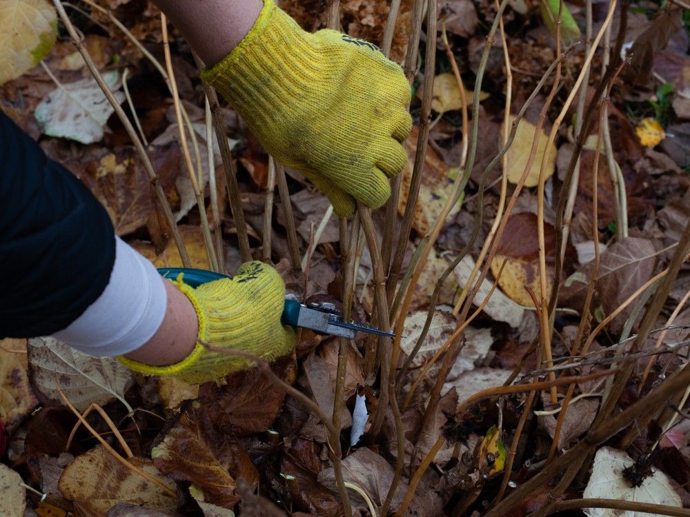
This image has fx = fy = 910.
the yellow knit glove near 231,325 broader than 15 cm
No.

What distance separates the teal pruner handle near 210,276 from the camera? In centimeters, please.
80.7 cm.

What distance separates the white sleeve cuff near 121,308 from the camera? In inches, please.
26.0 in.

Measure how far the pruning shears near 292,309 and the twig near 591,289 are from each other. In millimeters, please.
269 mm.

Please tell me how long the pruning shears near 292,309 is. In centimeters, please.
20.6 cm.

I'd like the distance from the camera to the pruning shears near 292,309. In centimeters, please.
78.4 cm.

